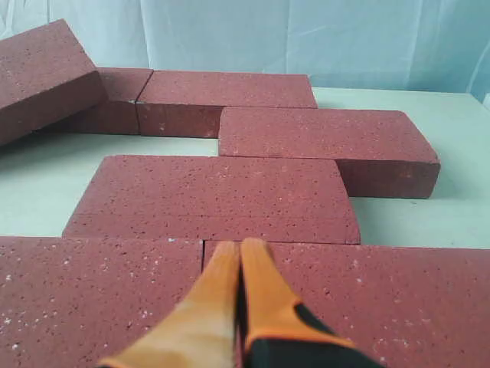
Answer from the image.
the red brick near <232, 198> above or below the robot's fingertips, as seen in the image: above
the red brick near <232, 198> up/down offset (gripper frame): down: 7 cm
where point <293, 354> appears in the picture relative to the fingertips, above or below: below
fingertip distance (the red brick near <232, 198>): 22 cm
